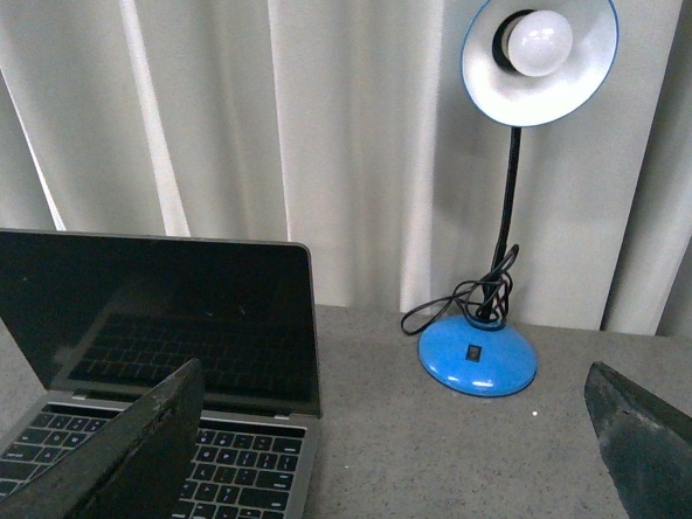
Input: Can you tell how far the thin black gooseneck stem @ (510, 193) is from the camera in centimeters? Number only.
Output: 50.0
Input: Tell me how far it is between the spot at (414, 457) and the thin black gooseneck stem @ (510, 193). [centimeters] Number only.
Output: 28.9
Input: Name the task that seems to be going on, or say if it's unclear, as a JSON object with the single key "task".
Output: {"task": "unclear, but possibly manipulating the desk lamp or the laptop"}
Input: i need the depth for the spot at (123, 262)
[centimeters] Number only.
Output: 37.9
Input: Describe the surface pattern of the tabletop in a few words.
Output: Fine mottled grey speckles
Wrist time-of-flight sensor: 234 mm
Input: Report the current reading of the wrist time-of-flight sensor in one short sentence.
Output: The wrist time-of-flight sensor reads 234 mm.
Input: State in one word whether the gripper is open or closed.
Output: Open
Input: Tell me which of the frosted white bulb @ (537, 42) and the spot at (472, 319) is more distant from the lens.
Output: spot at (472, 319)
